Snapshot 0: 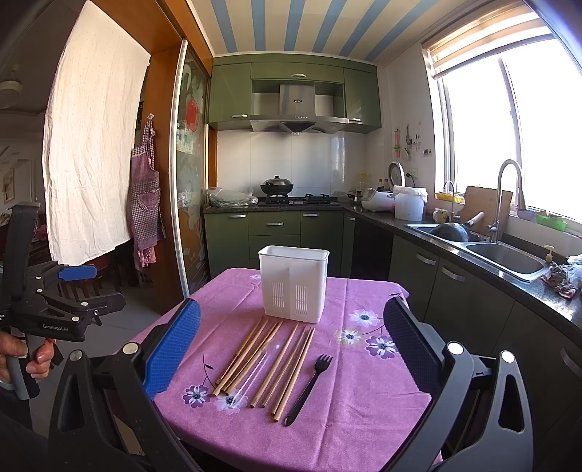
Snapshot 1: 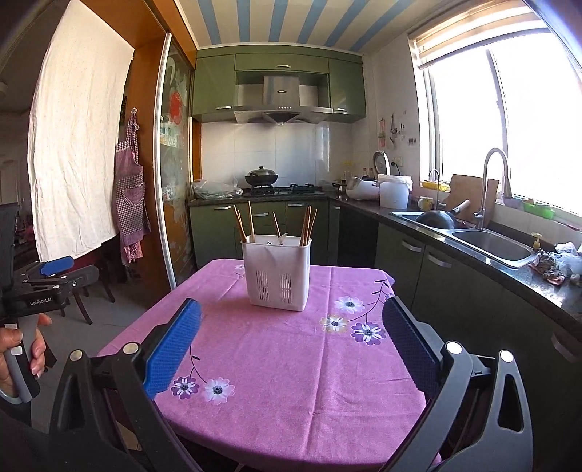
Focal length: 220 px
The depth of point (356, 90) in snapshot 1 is 190 centimetres.
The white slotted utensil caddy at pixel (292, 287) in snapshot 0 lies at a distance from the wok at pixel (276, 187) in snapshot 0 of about 173 centimetres.
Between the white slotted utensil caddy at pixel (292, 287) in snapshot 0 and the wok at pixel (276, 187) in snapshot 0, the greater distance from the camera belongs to the wok.
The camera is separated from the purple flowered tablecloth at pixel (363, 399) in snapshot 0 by 27 centimetres.
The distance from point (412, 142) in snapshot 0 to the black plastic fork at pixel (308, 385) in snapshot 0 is 201 centimetres.
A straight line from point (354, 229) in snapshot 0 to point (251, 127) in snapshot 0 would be 150 centimetres long.
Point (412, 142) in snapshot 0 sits 162 centimetres from the camera.
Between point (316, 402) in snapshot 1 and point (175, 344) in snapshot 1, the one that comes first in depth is point (175, 344) in snapshot 1.
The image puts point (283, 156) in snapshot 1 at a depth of 240 centimetres.
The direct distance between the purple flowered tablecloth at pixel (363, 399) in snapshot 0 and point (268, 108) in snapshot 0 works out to 264 centimetres.
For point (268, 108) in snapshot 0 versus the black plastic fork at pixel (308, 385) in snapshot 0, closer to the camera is the black plastic fork at pixel (308, 385) in snapshot 0.
